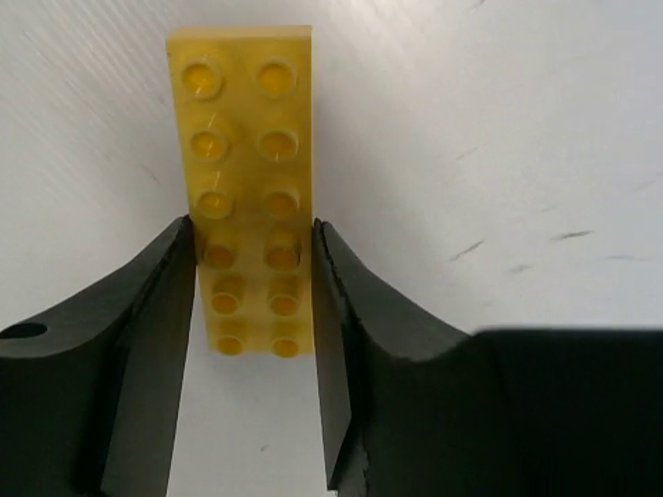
Query: Before I pick it up, is the yellow lego wider than 70 millimetres? Write 1 for yes and 0 for no.
Result: 0
